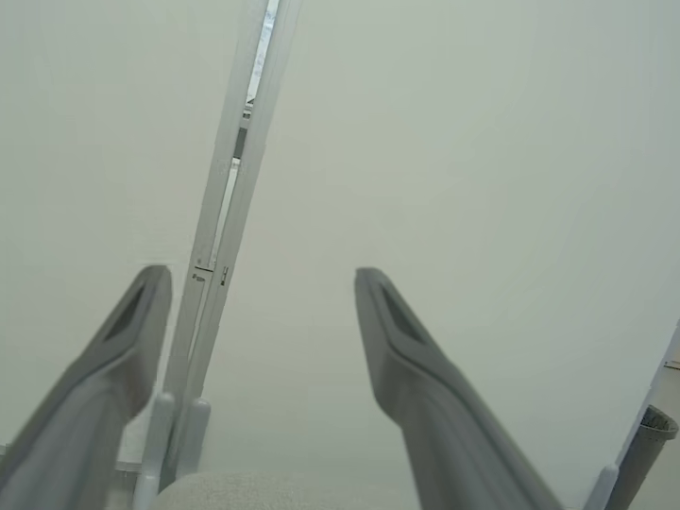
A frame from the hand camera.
How far away from the viewer does the spot at column 525, row 25 sit?
Answer: Looks like 33.7 inches.
What distance is the spot at column 203, row 466 from the camera at?
Answer: About 33.7 inches from the camera.
How far is the spot at column 637, row 239 away from the spot at column 394, row 57?
Answer: approx 24.2 inches
Work out how far the spot at column 598, row 449 is from the camera's viewpoint.
Answer: Around 43.7 inches.
Estimate the distance between the camera and the spot at column 394, row 57.
Answer: It's 31.5 inches away.
Please estimate how far the spot at column 203, row 466 lies from the spot at column 264, row 258.
Answer: I get 16.6 inches.
Tell me how far it is between the spot at column 525, row 25 and the spot at column 598, row 449.
Answer: Just about 34.9 inches.
From where this photo was taken, how far away is the spot at column 264, row 258?
Answer: Depth: 31.8 inches.
